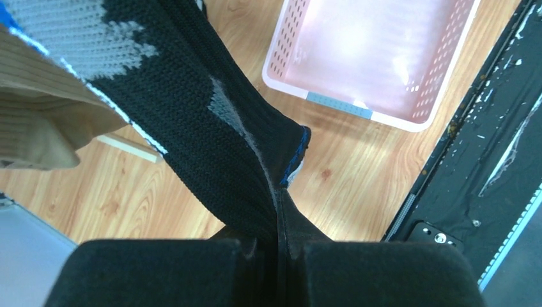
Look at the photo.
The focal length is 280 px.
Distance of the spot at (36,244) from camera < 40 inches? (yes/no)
yes
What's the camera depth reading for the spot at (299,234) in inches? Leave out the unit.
3.2
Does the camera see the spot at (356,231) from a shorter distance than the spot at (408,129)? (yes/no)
no
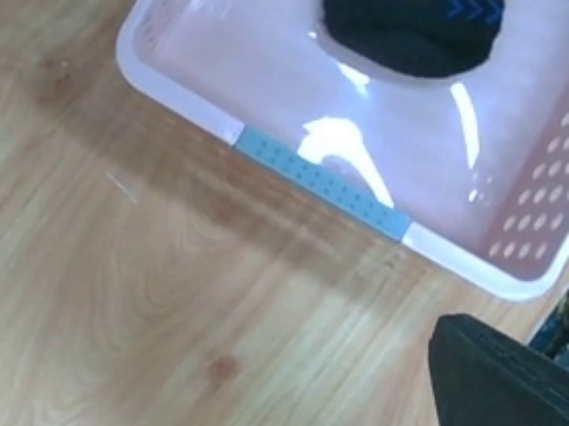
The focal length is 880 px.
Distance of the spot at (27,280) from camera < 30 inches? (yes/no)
yes
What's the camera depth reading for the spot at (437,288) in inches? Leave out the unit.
18.1
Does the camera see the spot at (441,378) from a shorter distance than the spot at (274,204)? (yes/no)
yes
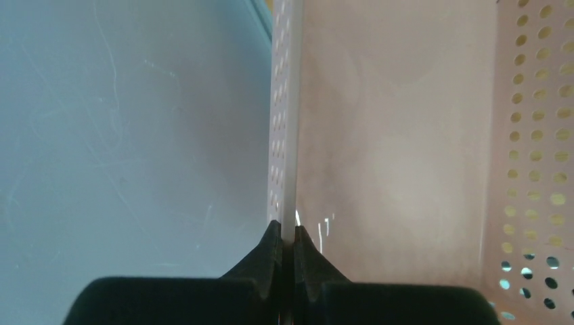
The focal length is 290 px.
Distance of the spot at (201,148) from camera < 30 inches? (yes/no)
yes
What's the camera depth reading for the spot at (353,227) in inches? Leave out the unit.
8.2
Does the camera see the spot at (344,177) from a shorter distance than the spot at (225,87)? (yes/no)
yes
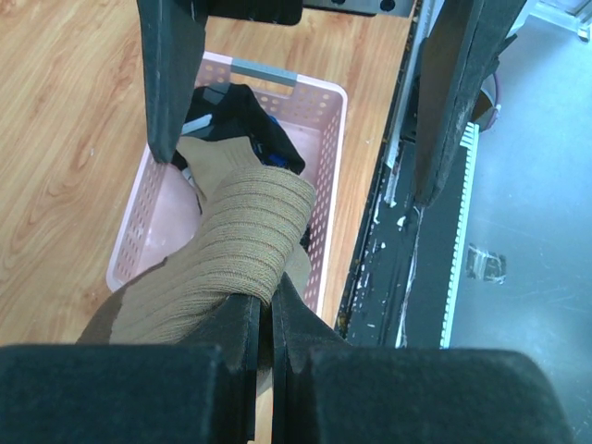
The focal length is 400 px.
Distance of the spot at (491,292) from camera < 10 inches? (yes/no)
no
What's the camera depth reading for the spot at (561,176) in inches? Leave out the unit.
24.9
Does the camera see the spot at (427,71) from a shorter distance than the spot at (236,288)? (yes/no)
no
